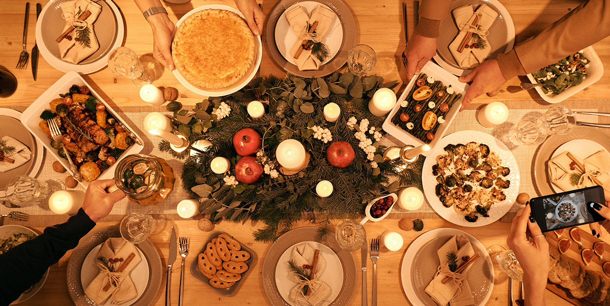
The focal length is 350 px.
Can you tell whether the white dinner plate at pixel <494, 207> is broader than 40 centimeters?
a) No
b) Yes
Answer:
a
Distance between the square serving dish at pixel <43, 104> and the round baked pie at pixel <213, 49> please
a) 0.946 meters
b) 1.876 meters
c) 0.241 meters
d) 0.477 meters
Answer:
d
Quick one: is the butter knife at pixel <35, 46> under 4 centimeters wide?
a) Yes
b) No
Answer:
a
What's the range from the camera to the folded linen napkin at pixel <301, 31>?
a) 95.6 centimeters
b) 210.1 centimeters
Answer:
a
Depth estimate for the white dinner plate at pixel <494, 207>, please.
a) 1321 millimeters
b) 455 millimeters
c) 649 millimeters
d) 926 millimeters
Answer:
d
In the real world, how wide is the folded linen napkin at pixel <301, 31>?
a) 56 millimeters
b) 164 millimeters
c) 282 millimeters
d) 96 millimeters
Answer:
d
